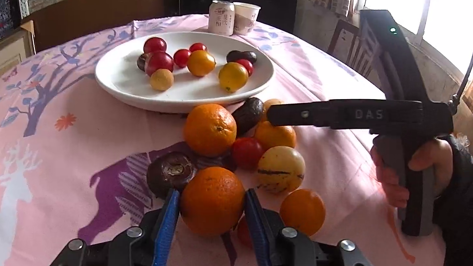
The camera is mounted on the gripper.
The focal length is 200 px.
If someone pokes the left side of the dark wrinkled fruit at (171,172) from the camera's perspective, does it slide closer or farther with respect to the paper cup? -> closer
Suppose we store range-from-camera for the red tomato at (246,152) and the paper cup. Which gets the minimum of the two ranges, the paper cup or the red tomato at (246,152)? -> the red tomato
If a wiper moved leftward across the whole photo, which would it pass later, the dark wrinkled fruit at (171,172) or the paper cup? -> the dark wrinkled fruit
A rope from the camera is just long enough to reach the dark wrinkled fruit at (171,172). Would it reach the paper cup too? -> no
